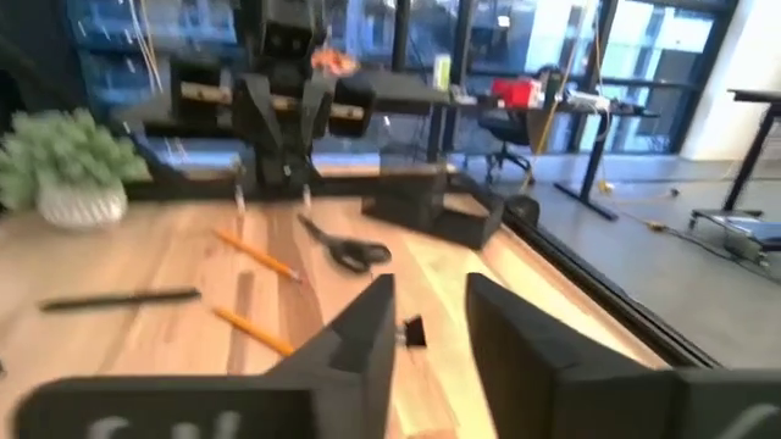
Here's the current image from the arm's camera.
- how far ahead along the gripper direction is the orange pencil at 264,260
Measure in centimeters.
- 34.1 cm in the pointing direction.
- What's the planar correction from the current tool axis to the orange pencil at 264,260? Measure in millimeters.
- It's 175 mm to the left and 162 mm down.
